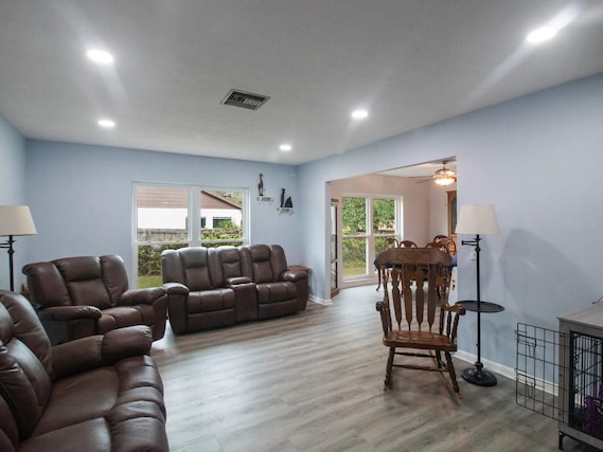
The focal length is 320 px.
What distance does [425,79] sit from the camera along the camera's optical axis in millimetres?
2479

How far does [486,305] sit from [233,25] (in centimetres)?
291

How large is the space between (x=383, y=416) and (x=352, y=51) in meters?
2.54

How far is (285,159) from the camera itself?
5605mm

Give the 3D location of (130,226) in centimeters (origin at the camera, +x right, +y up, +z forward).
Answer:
(-255, 0, 478)

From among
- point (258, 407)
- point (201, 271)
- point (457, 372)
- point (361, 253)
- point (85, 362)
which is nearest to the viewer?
point (85, 362)

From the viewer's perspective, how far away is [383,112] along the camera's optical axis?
321 cm

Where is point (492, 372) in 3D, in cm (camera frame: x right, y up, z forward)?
(180, -138, 302)

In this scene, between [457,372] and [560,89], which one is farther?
[457,372]

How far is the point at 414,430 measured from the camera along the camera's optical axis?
2177 mm

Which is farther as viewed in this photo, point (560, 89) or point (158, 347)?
point (158, 347)

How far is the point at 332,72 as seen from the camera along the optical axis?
93.2 inches

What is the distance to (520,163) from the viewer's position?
2826mm

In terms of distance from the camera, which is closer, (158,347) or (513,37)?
(513,37)

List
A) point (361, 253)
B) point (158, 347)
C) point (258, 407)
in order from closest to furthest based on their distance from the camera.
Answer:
point (258, 407), point (158, 347), point (361, 253)

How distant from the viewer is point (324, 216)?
5493mm

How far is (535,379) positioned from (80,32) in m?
4.16

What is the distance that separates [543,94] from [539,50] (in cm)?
79

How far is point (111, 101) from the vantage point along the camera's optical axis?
9.48 ft

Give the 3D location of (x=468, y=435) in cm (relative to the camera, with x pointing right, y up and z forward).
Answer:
(111, -139, 212)

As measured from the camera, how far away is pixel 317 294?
5.70 meters

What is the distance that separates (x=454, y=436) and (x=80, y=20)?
3347 millimetres

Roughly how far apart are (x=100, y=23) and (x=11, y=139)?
2.75 meters
